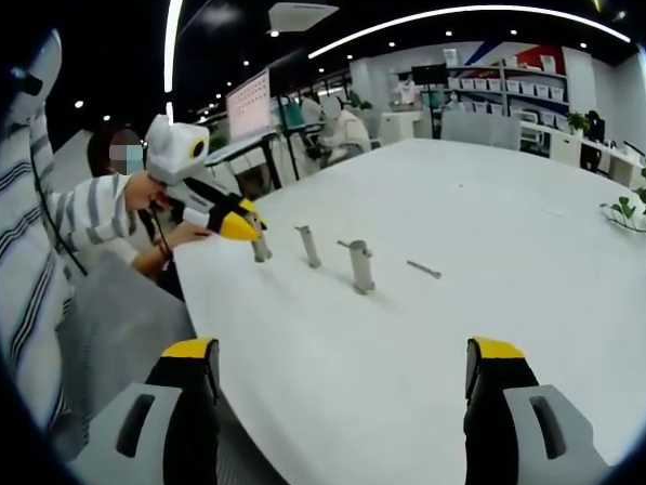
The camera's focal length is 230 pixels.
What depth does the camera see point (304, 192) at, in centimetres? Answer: Approx. 62.9 cm
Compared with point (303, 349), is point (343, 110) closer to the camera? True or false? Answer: False
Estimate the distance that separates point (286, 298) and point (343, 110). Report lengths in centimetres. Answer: Approx. 235.8 cm
